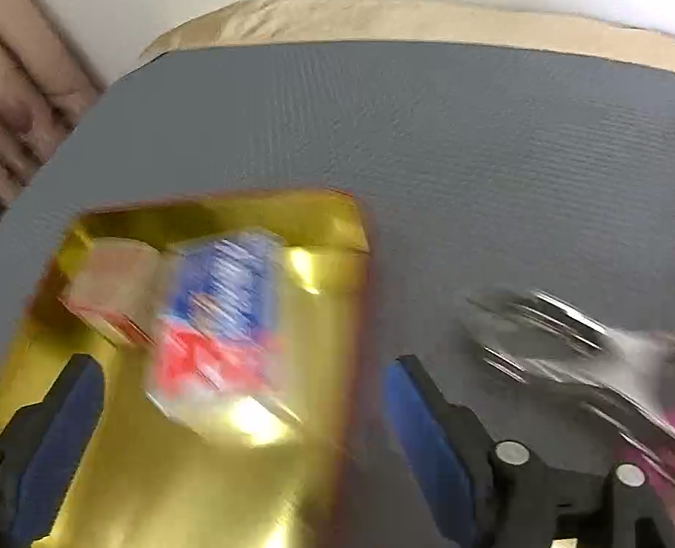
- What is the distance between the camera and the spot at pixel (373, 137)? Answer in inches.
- 11.5 inches
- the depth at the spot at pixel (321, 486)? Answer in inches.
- 7.0 inches
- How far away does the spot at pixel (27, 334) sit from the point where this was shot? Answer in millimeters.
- 199 millimeters
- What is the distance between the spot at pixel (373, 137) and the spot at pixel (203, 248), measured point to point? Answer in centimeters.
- 13.9 centimeters
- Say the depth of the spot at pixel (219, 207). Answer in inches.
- 8.6 inches
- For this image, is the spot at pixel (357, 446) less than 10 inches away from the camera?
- yes
